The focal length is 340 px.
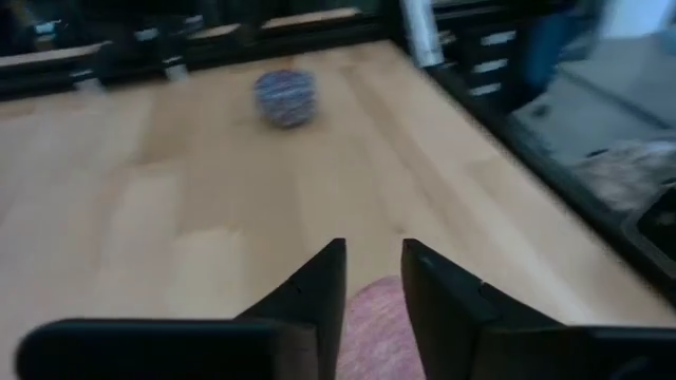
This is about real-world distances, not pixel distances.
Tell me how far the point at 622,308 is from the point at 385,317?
140 millimetres

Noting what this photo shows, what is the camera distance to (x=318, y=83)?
0.429 metres

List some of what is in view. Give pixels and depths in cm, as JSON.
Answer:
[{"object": "blue-purple tin", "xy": [286, 97], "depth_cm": 32.9}]

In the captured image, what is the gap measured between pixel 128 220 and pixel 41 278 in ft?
0.212

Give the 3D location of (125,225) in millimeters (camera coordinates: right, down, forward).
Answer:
(-170, 25, 268)

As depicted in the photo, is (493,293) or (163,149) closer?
(493,293)

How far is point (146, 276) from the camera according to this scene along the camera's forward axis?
0.232m

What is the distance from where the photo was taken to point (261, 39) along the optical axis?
494 mm

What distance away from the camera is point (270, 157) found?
32.1cm

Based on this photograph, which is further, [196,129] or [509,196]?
[196,129]

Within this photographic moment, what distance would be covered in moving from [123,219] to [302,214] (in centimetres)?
14.6

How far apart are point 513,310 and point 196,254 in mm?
227

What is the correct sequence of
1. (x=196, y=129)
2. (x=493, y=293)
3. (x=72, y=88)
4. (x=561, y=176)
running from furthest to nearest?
(x=72, y=88), (x=196, y=129), (x=561, y=176), (x=493, y=293)

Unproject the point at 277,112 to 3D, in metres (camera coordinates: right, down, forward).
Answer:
(-0.063, -0.080, 0.335)

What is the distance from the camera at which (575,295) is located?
20.6 centimetres

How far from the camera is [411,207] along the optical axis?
10.51 inches

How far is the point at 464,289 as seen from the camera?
0.071m

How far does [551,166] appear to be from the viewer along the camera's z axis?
11.20 inches
